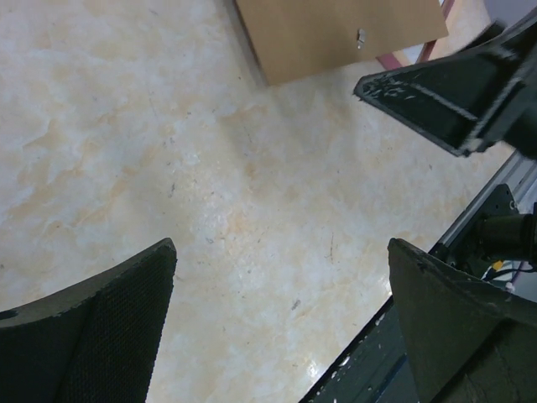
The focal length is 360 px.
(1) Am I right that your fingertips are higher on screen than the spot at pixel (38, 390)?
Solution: yes
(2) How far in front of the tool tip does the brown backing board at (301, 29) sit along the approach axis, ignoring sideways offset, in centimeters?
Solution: 28.3 cm
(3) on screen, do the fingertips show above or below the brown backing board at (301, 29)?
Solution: below
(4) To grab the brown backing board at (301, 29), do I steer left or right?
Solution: right
